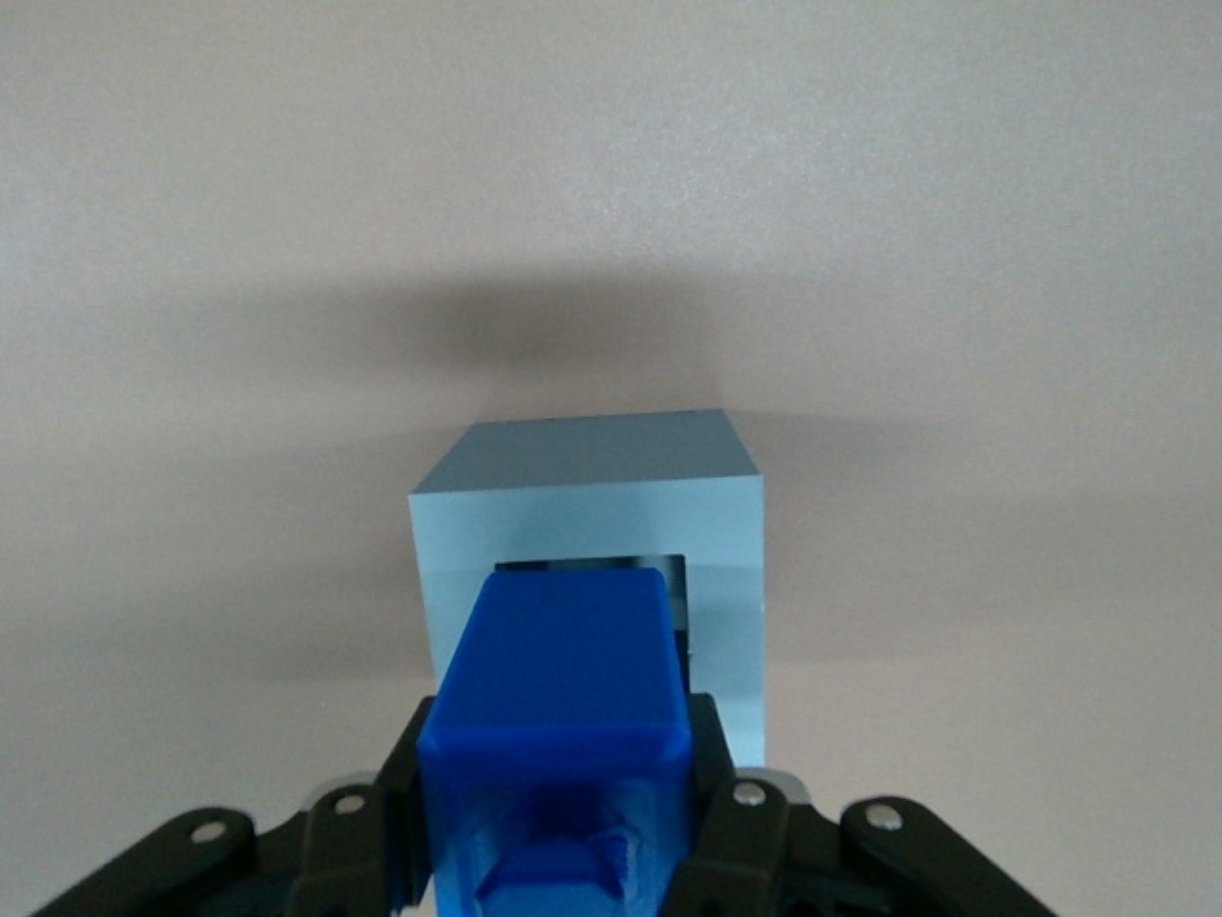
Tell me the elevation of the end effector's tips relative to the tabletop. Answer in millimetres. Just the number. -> 121
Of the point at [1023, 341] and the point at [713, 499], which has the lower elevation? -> point at [1023, 341]
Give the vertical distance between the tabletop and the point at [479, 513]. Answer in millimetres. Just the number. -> 81
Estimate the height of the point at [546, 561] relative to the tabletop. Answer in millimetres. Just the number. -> 77
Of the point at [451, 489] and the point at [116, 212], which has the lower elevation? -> point at [116, 212]
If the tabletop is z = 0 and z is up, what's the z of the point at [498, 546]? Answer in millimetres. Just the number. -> 81
